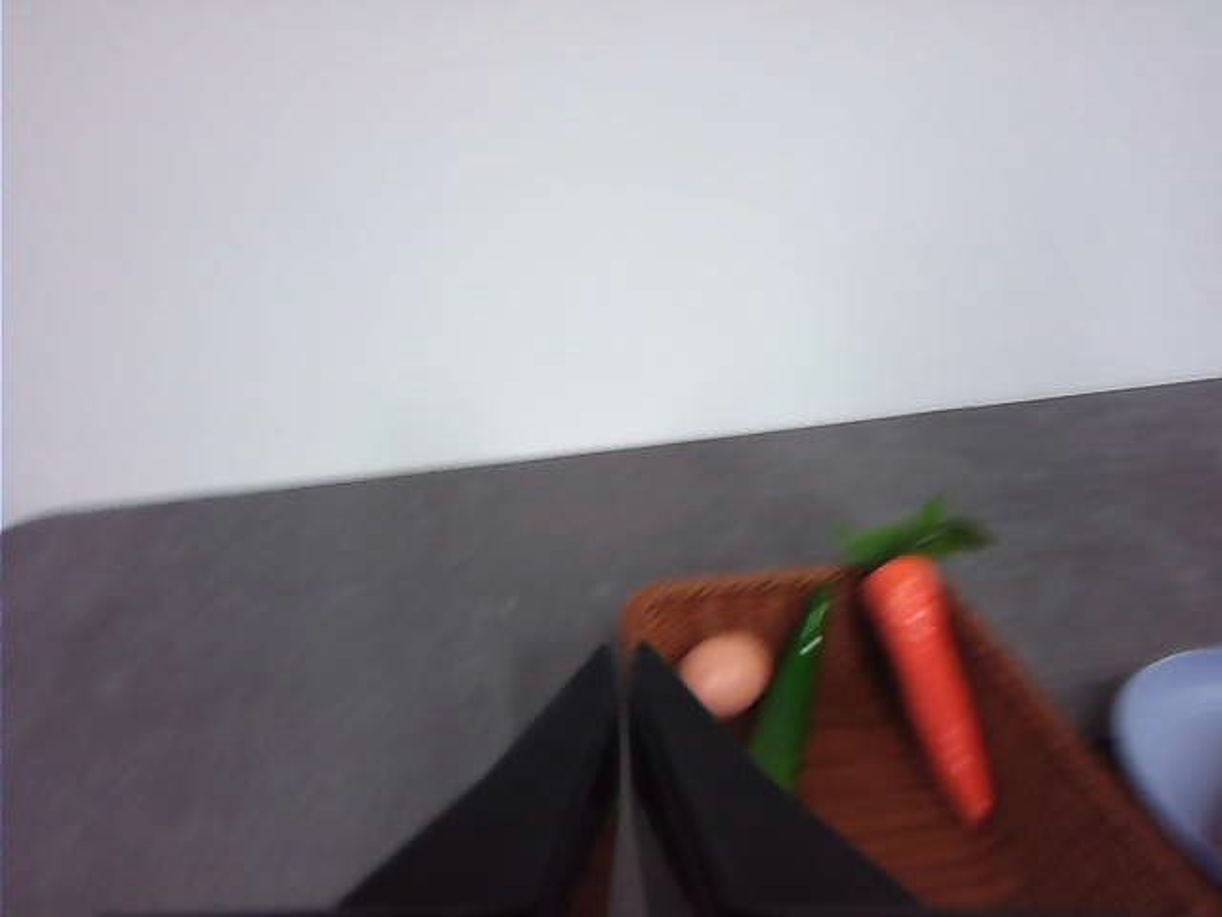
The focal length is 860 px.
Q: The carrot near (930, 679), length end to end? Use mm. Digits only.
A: 137
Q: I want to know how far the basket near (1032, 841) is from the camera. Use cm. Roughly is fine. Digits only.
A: 41
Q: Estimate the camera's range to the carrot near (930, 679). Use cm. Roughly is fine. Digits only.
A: 46
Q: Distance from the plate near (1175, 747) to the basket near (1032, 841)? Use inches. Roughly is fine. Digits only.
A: 5
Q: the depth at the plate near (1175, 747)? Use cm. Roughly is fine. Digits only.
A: 48
